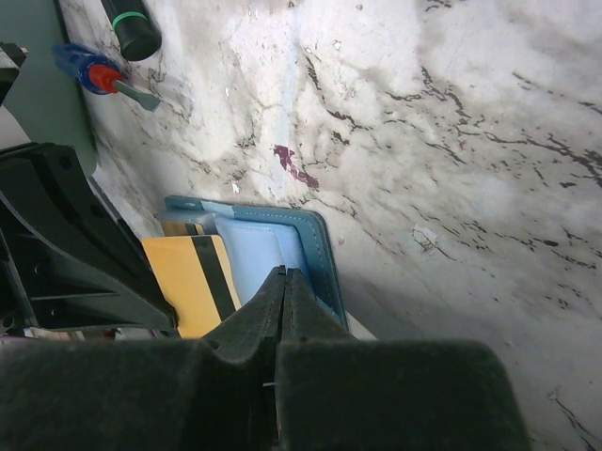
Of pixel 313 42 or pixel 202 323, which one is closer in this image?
pixel 313 42

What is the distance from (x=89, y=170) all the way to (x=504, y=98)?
1.345 feet

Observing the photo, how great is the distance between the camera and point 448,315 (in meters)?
0.105

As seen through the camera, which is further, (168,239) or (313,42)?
(168,239)

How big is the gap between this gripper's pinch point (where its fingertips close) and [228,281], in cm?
5.8

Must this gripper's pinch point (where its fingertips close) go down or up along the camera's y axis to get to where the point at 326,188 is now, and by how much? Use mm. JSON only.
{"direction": "up", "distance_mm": 33}

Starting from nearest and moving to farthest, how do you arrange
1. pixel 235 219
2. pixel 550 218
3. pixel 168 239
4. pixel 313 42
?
1. pixel 550 218
2. pixel 313 42
3. pixel 235 219
4. pixel 168 239

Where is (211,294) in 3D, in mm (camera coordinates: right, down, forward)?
(-51, 37, 204)

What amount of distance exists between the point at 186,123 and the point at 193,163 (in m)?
0.022

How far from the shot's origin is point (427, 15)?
7.9cm

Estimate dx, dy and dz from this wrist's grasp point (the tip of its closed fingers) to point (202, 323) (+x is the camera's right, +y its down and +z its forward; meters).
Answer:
(-0.054, 0.037, 0.068)

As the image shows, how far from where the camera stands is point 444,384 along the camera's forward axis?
0.031m

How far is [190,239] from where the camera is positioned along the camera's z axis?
19.3cm

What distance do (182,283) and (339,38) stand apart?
15.8 cm

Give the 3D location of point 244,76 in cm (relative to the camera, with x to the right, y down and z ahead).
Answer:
(-2.2, -5.7, 13.7)

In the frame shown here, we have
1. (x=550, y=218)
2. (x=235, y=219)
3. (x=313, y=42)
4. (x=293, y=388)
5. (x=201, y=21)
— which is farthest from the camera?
(x=235, y=219)

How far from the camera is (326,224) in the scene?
0.133m

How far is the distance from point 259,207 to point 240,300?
58 mm

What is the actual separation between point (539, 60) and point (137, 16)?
17.3cm

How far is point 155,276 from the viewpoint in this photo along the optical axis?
224 millimetres

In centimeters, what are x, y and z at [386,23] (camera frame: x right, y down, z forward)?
(1.9, -4.9, 8.7)

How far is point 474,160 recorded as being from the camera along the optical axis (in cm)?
8.3

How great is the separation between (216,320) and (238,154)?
0.102 meters

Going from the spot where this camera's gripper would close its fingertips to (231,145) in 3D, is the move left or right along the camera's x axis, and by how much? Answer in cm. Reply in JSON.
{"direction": "left", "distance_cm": 2.6}

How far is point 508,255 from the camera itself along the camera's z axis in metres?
0.085

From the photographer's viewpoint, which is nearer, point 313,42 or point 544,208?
point 544,208

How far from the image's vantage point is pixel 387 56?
0.090 m
